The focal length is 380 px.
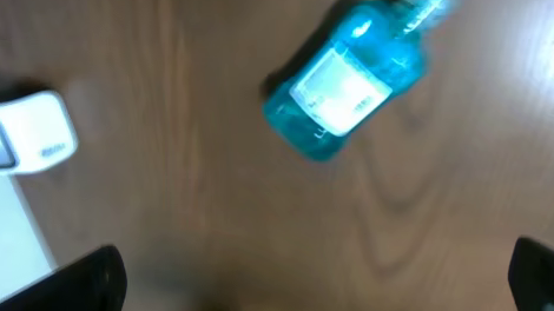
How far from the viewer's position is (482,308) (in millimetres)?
407

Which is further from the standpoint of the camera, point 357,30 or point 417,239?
point 417,239

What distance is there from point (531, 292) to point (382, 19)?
0.762 ft

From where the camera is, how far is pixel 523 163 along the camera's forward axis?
308mm

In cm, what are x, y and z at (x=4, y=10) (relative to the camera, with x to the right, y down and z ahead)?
(-30.7, -16.5, 44.9)

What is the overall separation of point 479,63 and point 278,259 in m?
0.331

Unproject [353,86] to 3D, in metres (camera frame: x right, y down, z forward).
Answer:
(0.060, -0.054, 0.296)

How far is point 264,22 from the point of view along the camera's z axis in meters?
0.334

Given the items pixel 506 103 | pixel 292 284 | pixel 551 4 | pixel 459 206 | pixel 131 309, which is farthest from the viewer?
pixel 131 309

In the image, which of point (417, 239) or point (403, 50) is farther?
point (417, 239)

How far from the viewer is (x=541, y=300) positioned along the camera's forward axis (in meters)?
0.080

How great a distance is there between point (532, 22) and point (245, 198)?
33.2 centimetres

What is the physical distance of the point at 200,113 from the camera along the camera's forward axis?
41.6 centimetres

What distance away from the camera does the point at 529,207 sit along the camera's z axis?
327mm

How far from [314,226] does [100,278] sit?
0.366 metres

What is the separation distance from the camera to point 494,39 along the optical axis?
0.269m

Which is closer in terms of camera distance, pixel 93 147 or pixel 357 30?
pixel 357 30

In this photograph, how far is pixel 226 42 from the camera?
359mm

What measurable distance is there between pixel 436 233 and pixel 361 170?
0.336 ft

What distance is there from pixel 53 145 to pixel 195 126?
0.189 meters

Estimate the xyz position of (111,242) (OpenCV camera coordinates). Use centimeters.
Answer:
(-25.4, 13.3, 62.2)

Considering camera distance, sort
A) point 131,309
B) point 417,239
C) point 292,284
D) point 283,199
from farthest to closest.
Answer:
point 131,309 > point 292,284 > point 283,199 > point 417,239

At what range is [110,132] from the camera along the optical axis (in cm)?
48.9
